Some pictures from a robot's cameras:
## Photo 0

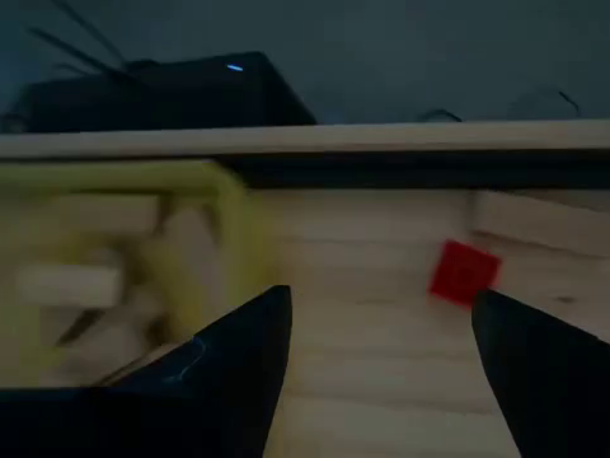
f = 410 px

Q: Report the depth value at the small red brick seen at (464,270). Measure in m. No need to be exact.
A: about 0.22 meters
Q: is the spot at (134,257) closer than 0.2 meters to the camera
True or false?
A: false
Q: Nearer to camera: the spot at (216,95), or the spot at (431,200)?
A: the spot at (431,200)
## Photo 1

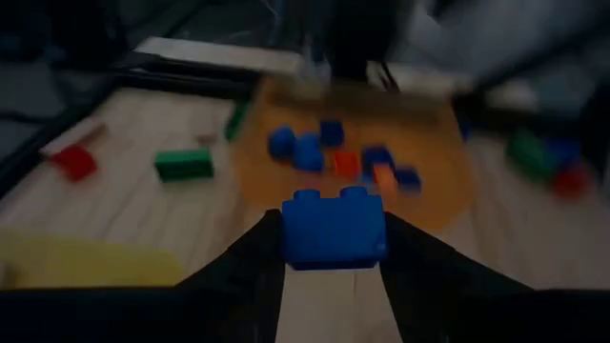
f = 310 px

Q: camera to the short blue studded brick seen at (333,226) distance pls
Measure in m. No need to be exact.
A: about 0.09 meters
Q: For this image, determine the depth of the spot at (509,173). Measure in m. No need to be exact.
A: about 0.42 meters
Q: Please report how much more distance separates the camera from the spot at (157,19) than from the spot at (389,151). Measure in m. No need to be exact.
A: about 2.29 meters
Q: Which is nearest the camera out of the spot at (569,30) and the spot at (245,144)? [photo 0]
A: the spot at (245,144)
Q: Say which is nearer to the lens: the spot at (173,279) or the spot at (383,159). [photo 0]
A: the spot at (383,159)
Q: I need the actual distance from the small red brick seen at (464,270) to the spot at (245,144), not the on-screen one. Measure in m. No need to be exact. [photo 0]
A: about 0.16 meters
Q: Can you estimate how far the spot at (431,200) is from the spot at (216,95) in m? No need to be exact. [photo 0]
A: about 0.17 meters
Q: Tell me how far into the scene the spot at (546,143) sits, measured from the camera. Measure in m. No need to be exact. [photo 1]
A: about 0.42 meters
